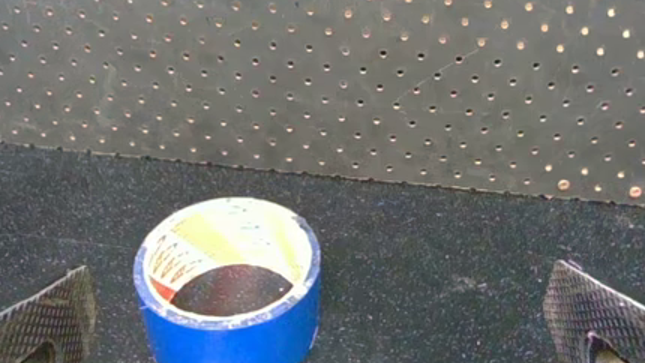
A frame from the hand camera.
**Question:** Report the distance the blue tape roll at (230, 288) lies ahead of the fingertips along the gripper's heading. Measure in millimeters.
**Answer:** Approximately 127 millimeters

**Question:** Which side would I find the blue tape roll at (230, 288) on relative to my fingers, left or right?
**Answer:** Left

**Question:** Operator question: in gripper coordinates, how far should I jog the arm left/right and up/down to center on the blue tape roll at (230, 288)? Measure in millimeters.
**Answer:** Left: 55 millimeters and down: 143 millimeters

